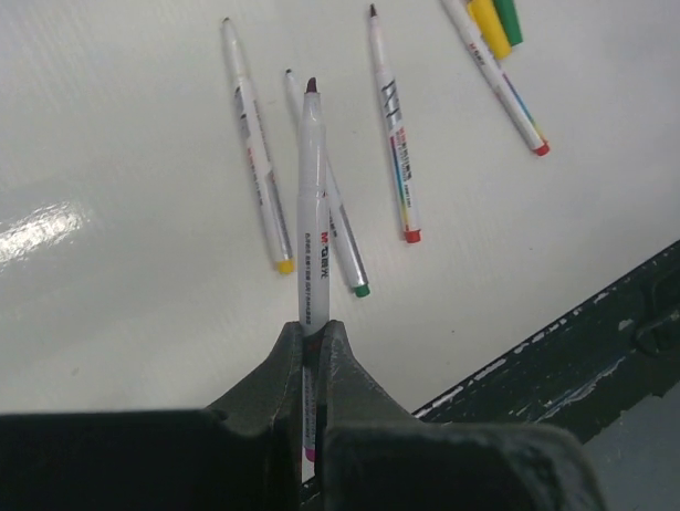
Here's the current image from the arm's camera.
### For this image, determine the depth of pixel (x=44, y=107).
18.6 cm

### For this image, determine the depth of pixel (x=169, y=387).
22.3 cm

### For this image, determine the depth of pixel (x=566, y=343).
33.1 cm

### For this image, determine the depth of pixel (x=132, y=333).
21.2 cm

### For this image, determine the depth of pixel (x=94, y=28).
18.9 cm

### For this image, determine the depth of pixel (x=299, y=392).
9.0 cm

